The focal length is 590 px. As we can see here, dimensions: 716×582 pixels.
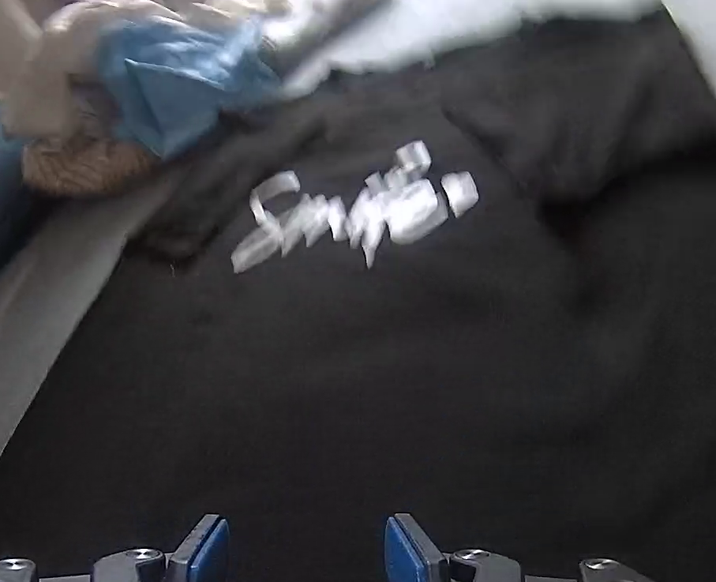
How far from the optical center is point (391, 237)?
0.303m

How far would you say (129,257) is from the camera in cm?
46.8

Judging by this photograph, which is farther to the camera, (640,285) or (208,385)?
(208,385)

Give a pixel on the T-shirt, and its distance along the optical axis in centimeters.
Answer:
(432,384), 22.4 centimeters

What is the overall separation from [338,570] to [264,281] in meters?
0.185

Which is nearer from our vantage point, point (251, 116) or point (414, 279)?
point (414, 279)

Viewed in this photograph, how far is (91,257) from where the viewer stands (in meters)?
0.528

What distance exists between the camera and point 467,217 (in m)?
0.286

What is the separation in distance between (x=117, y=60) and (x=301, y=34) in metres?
0.216

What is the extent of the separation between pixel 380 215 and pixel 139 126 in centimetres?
39.5

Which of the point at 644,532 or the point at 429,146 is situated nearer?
the point at 644,532

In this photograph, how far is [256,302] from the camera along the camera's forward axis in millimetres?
323

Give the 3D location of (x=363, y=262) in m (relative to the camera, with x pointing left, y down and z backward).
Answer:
(-0.003, -0.014, -0.300)

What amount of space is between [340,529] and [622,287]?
139 millimetres

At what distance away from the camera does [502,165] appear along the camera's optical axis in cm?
30.4

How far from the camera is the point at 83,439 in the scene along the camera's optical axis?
318mm

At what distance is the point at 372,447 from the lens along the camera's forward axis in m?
0.216

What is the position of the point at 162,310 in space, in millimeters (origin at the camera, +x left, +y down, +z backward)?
(128, 11, -375)
